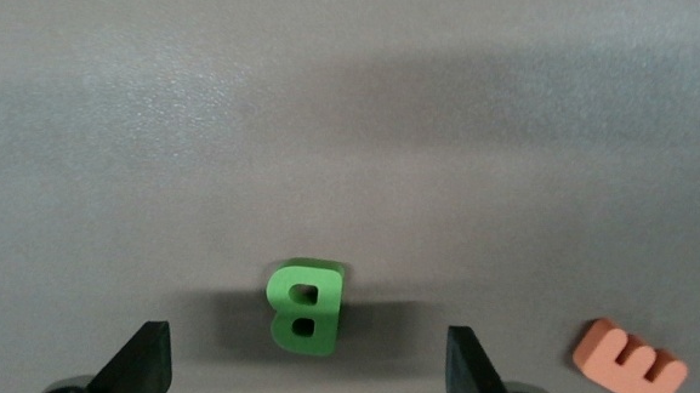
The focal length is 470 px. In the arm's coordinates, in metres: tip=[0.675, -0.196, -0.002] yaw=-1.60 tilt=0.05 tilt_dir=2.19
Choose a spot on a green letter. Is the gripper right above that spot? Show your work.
Green letter: at (306, 286)
Going straight down, the gripper lands at: (309, 347)
Offset right in the image: about -0.001 m
Offset up in the image: about 0.021 m
Image right, in the arm's axes = (cos(yaw), sin(yaw)) = (cos(-1.60), sin(-1.60)) = (-0.029, -1.000)
Image up, in the arm's axes = (-sin(yaw), cos(yaw)) = (1.000, -0.029)
Move = offset right * image right + offset up * image up = -0.001 * (-0.029, -1.000) + 0.021 * (1.000, -0.029) = (0.021, 0.000) m
Target = tip + move = (0.675, -0.196) + (0.021, 0.000) = (0.696, -0.196) m
Distance to move = sqrt(0.021^2 + 0.000^2) = 0.021 m
Lined up (within 0.02 m)? 0.021 >= 0.02, so no
